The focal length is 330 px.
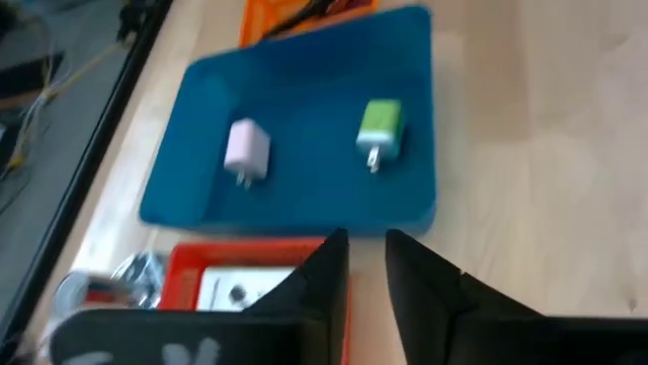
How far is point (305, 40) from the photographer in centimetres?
30.7

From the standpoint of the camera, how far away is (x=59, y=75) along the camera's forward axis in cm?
279.3

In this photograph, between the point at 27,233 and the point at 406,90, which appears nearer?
the point at 406,90

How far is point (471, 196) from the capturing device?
9.94 inches

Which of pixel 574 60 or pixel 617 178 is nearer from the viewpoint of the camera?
pixel 617 178

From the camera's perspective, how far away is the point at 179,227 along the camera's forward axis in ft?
0.926

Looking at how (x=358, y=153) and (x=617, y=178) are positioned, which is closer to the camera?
(x=617, y=178)

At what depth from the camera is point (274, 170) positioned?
0.336 m

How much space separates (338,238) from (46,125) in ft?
10.800

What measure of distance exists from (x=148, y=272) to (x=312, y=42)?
27.6 centimetres

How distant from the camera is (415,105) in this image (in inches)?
11.93

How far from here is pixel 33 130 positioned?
255.6 centimetres

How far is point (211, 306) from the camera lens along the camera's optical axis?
27.2 centimetres

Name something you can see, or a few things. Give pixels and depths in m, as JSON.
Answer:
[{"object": "teal bin", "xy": [304, 81], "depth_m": 0.355}, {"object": "pale block", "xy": [246, 150], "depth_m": 0.305}, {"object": "green cube", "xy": [381, 122], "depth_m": 0.270}]

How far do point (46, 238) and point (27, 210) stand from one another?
2362 mm

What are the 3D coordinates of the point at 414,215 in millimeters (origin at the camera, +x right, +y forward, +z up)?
(70, 263, -23)

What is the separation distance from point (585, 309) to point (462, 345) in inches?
8.13

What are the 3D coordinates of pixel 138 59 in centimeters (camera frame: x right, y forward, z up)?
(-30.2, 52.0, 20.3)
